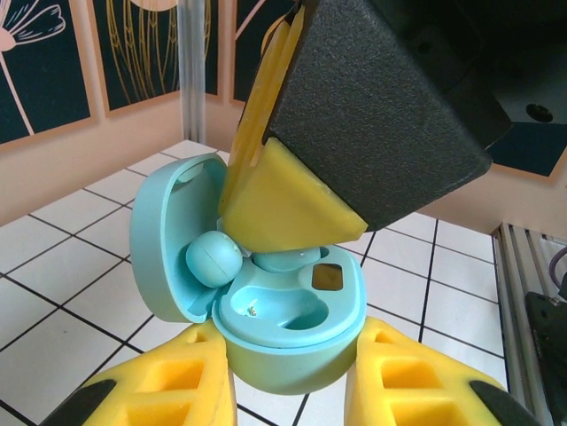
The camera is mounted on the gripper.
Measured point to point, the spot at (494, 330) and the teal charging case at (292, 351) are 19.2 in apart.
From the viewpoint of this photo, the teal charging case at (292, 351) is 3.0 in away.
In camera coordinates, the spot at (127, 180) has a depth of 26.1 in.
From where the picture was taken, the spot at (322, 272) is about 3.9 in away.
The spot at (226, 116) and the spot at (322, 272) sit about 31.5 in from each other.
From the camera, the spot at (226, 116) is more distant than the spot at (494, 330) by 15.2 in.
